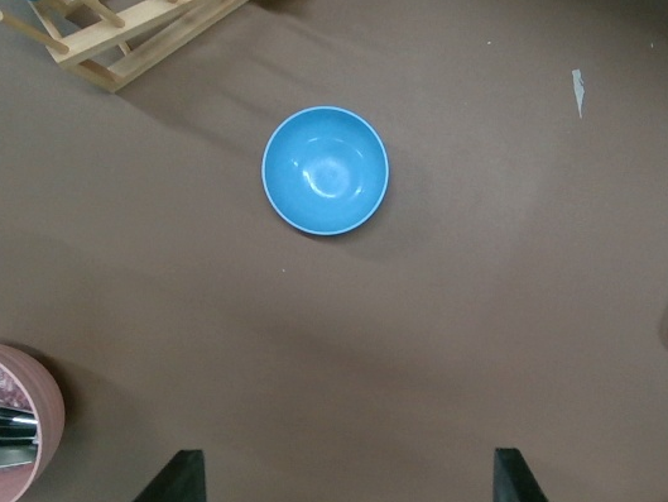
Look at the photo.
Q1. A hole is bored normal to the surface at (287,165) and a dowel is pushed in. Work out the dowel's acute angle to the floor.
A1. 56°

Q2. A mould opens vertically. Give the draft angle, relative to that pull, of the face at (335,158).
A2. 80°

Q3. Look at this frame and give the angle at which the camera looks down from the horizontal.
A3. 83°

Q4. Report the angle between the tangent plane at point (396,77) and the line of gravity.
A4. 90°

